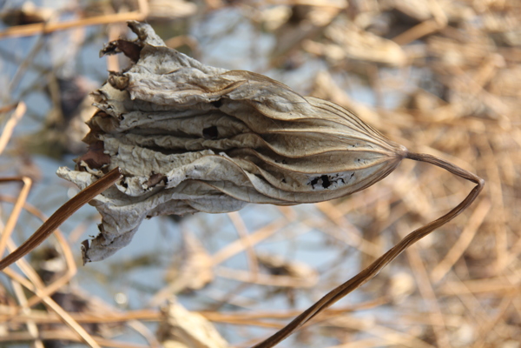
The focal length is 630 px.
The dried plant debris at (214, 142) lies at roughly 36.2cm from the camera.
